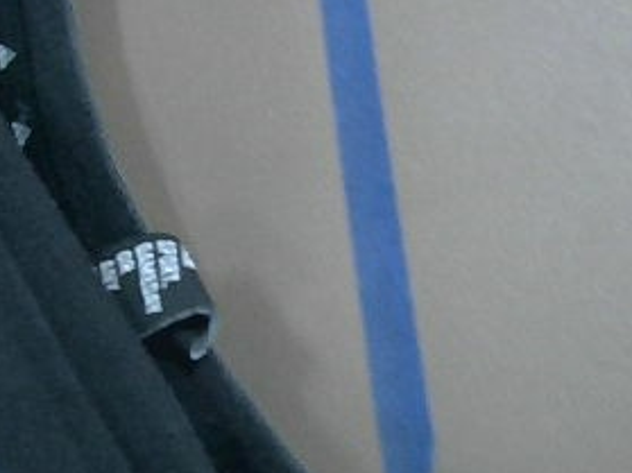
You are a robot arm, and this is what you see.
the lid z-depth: No lid in view.
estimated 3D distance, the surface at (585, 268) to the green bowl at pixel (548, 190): Not in frame.
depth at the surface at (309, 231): 21.0cm.
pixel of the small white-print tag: (152, 277)
